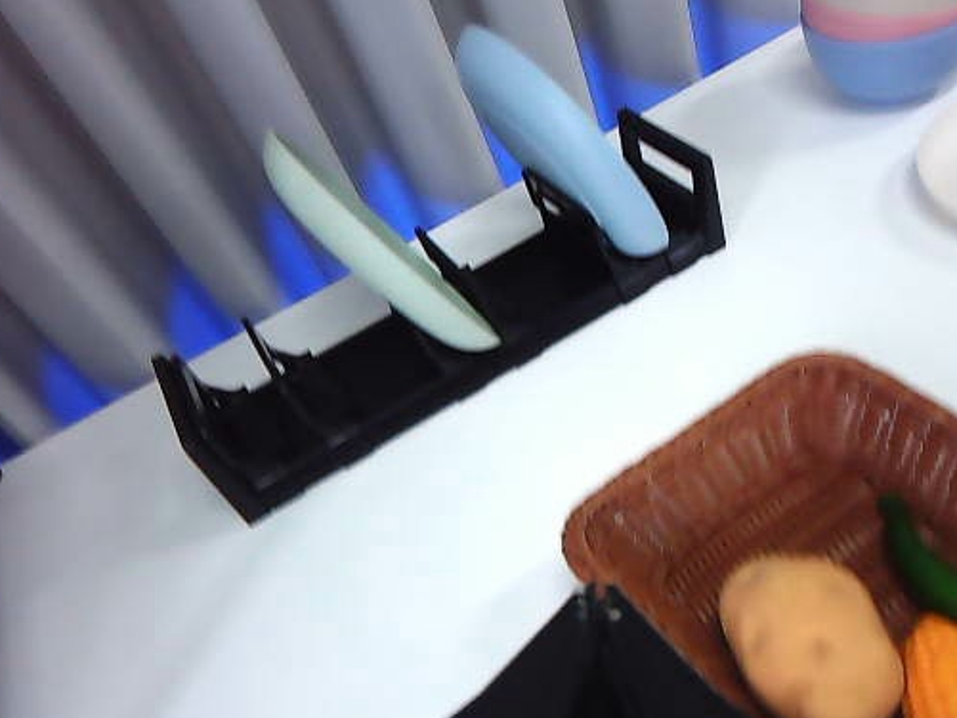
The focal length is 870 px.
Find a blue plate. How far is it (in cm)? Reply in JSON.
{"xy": [558, 138], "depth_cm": 53.3}
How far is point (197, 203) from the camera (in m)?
0.667
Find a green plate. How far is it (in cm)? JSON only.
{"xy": [375, 245], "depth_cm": 49.6}
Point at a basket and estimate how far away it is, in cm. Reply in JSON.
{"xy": [774, 461], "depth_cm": 48.4}
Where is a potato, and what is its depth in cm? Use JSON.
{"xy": [810, 646], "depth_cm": 35.8}
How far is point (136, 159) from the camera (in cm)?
63.3
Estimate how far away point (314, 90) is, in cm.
68.8
